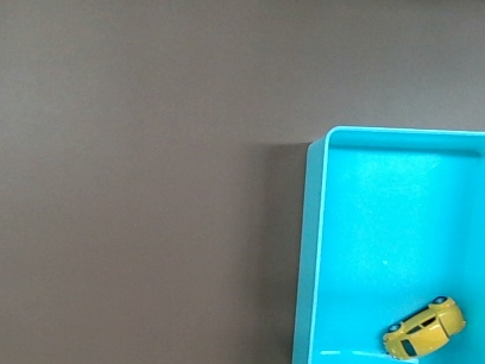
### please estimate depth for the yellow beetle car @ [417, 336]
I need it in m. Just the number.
0.572

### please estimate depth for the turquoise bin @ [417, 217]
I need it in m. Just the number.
0.583

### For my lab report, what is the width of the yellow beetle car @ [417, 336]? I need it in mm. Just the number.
51

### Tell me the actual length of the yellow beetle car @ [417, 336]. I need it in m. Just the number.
0.101

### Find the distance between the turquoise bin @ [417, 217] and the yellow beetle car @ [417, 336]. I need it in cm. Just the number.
15.0

